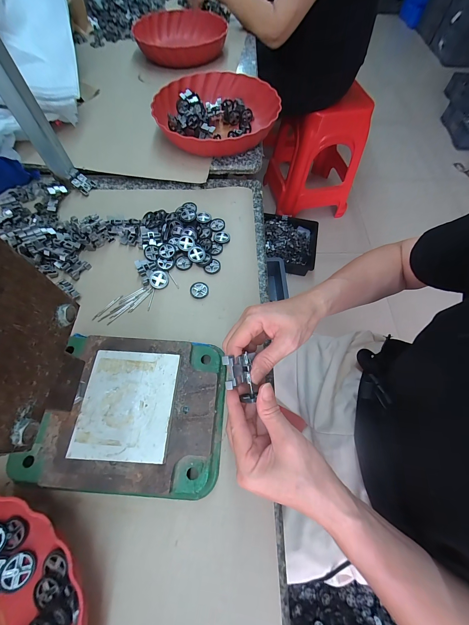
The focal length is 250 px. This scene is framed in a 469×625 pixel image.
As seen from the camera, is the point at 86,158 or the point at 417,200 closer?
the point at 86,158

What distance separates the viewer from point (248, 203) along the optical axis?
0.457 meters

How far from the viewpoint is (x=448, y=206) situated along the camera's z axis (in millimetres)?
1489

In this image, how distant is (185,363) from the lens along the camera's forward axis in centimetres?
28.8

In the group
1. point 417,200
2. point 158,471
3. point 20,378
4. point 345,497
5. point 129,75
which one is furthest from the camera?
point 417,200

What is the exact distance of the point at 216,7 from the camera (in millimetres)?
757

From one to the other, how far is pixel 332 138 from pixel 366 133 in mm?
181

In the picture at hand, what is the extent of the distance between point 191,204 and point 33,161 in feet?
1.078

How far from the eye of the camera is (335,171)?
1.428m

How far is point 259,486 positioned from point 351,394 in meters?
0.249

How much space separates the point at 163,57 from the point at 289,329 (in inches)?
30.47

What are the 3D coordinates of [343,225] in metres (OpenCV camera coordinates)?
(0.626, -0.499, 1.429)

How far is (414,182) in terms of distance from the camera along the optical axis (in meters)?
1.511

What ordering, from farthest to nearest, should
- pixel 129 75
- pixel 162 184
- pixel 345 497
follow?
pixel 129 75, pixel 162 184, pixel 345 497

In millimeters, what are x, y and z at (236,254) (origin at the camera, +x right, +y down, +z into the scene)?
(4, -94, 404)

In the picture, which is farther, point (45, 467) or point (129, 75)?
point (129, 75)

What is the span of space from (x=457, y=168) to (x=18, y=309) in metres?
2.230

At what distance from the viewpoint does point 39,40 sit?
465 millimetres

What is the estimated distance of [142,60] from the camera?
64.2 cm

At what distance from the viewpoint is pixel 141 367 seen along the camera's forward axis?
0.898 ft

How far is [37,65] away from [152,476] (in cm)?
71.9

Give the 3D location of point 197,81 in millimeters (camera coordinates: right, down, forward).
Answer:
(-81, -502, 539)

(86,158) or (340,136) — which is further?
(340,136)
